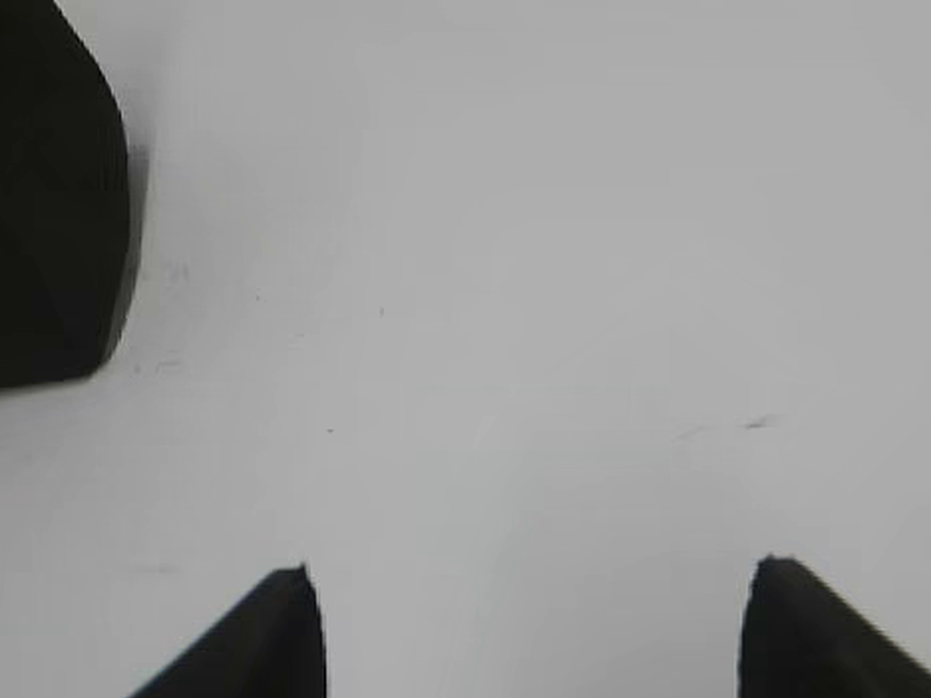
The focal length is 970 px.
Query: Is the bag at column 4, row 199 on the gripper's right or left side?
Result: Left
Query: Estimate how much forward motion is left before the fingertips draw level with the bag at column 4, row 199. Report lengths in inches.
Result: 10.4 inches
